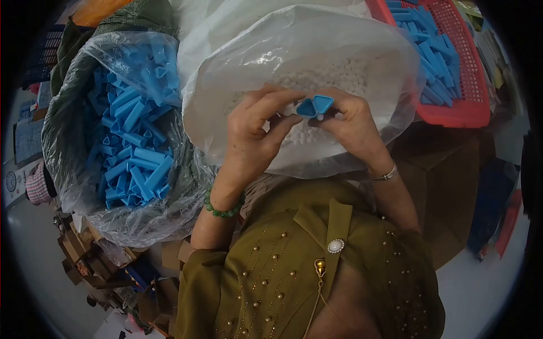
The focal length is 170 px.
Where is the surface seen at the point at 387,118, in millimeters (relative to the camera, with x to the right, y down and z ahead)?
(204, -98, 240)

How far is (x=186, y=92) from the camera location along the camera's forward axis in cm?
17.1

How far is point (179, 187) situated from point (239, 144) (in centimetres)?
28.0

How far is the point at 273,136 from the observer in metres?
0.188

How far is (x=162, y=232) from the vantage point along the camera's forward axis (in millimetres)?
384

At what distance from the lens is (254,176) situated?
20.4 cm

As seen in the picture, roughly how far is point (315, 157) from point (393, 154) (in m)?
0.406

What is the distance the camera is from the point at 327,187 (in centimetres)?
31.5

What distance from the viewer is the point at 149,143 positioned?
0.376 m

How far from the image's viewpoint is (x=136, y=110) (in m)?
0.270

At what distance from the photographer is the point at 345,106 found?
7.36 inches

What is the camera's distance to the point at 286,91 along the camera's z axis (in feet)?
0.554

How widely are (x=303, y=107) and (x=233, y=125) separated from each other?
0.114m

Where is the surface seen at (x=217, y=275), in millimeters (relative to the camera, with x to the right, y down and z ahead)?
(-68, 130, 193)

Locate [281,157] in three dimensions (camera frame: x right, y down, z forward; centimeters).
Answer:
(2.0, -3.2, 31.0)

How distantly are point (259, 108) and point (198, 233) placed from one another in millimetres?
225
